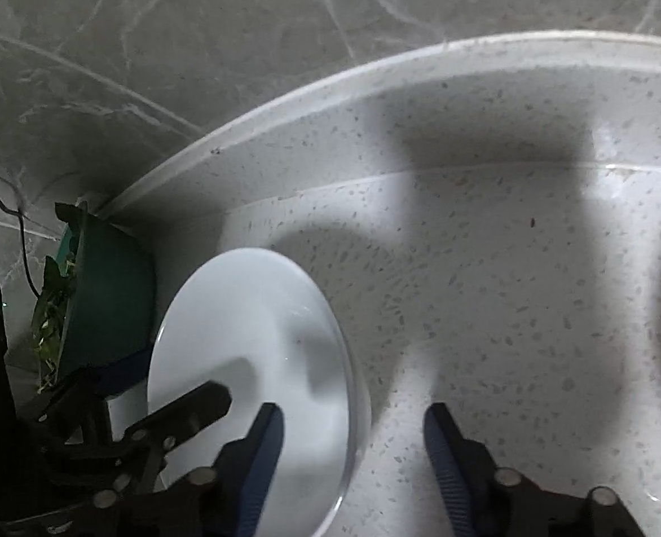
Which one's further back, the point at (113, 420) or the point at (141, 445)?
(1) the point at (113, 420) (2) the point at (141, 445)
(1) the point at (113, 420)
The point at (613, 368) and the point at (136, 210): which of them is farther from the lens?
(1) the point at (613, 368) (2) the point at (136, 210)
(2) the point at (136, 210)
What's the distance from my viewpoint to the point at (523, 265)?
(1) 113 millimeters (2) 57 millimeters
(1) 113 millimeters
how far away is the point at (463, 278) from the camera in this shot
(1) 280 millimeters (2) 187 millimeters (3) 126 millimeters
(3) 126 millimeters
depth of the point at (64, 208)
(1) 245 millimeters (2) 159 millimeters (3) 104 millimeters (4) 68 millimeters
(1) 245 millimeters
